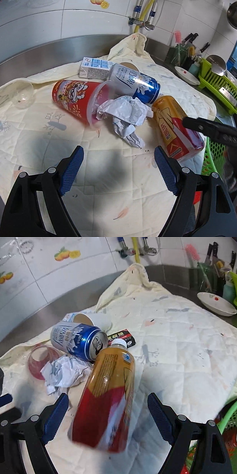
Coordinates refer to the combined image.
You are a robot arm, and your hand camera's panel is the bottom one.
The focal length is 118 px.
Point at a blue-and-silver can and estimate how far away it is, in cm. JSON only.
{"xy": [77, 340], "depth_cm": 18.4}
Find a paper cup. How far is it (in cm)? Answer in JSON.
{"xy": [92, 320], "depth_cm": 23.2}
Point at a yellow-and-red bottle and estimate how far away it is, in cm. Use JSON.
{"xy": [107, 395], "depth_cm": 12.4}
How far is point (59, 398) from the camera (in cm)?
10.0
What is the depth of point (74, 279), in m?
0.354
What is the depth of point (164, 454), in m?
0.110
